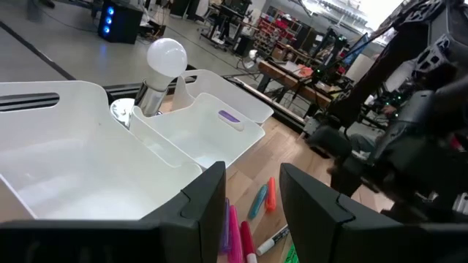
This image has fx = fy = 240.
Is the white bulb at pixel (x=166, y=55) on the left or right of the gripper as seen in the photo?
The answer is left.
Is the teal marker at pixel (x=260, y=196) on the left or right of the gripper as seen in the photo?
The answer is right.
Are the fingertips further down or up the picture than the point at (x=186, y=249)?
In the picture, the fingertips appear further up.
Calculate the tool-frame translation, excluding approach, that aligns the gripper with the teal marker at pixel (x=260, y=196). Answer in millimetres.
Shift 29 millimetres to the right and 170 millimetres down.
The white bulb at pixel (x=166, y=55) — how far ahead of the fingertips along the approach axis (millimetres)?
Close to 249 millimetres.
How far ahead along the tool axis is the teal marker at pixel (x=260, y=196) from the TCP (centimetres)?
I'd say 22.7 centimetres.
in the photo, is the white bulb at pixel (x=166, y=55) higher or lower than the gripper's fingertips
The white bulb at pixel (x=166, y=55) is higher in the photo.
